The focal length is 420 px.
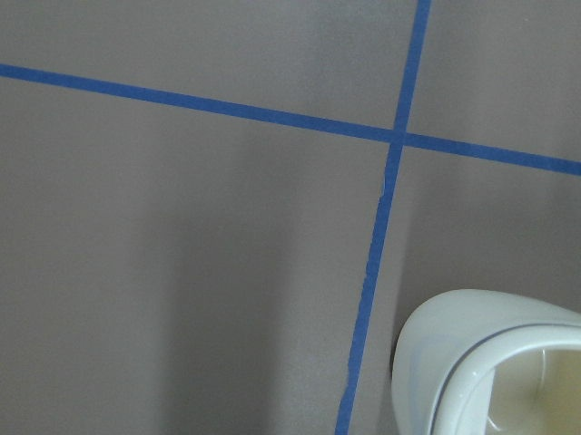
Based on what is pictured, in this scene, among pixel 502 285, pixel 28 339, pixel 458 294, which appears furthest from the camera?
pixel 28 339

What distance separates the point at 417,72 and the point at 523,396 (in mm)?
258

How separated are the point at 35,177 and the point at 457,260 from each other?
33.9 cm

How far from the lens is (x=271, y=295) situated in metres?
0.329

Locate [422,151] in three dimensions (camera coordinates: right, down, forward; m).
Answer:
(0.100, -0.049, 0.321)

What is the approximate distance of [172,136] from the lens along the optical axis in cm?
33.1

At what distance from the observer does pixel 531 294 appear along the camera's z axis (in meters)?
0.318

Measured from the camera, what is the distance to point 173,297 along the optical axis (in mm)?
333

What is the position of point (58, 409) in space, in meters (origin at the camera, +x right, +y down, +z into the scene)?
(-0.189, 0.157, 0.339)

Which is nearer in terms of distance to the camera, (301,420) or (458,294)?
(458,294)

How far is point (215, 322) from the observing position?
33.1 centimetres

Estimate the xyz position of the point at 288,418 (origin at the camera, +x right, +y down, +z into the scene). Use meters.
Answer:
(-0.003, 0.159, 0.329)

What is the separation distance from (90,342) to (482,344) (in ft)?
0.955

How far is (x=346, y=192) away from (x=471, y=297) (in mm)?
116

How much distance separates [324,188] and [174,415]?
0.217 metres

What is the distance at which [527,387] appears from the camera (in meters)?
0.314

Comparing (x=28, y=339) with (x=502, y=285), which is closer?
(x=502, y=285)

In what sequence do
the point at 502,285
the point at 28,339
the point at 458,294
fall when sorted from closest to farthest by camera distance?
the point at 458,294, the point at 502,285, the point at 28,339

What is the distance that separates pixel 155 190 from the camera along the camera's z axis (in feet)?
1.090

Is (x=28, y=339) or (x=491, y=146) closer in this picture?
(x=491, y=146)

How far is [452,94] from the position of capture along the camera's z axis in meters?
0.319

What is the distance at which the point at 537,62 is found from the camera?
1.033 ft

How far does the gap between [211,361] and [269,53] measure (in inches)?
9.69
